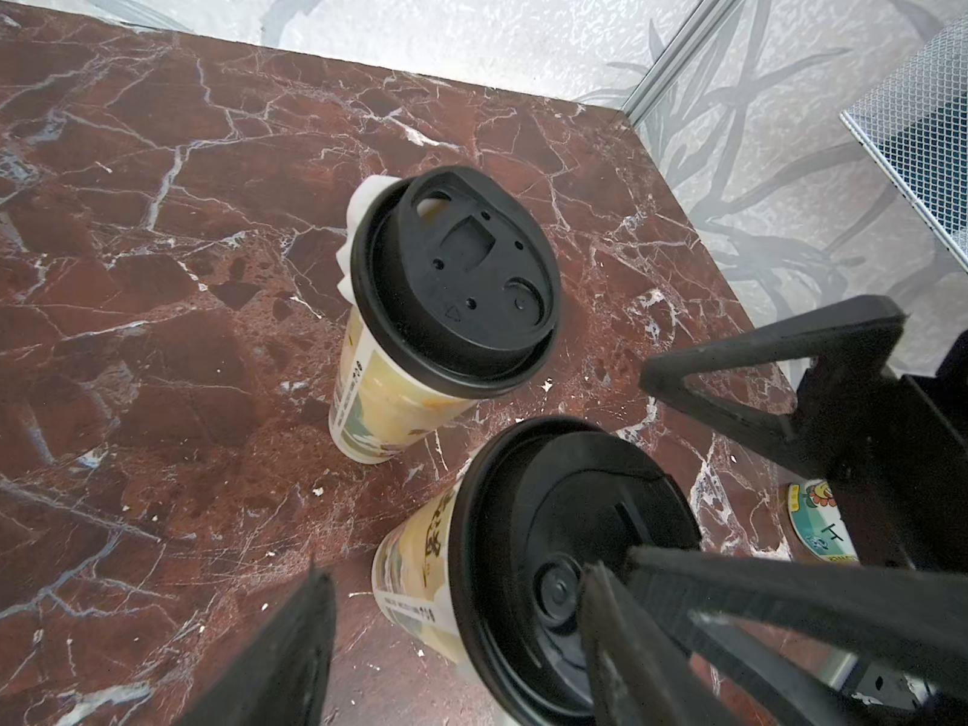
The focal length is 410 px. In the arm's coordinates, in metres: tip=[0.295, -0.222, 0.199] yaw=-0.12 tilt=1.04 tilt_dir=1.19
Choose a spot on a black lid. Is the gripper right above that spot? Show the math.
Black lid: at (453, 261)
Going straight down, the gripper lands at: (331, 602)
Offset right in the image ~ 0.000 m
Offset up in the image ~ 0.100 m
Image right, in the arm's axes = (cos(yaw), sin(yaw)) = (cos(-0.12), sin(-0.12)) = (0.993, -0.120)
Image up, in the arm's axes = (-sin(yaw), cos(yaw)) = (0.120, 0.993)
Move = offset right * image right + offset up * image up = 0.000 * (0.993, -0.120) + 0.100 * (0.120, 0.993) = (0.012, 0.099) m
Target = tip + move = (0.295, -0.222) + (0.012, 0.099) = (0.307, -0.123) m
Distance to move = sqrt(0.012**2 + 0.099**2) = 0.100 m
Lined up (within 0.02 m)? 0.100 >= 0.02, so no
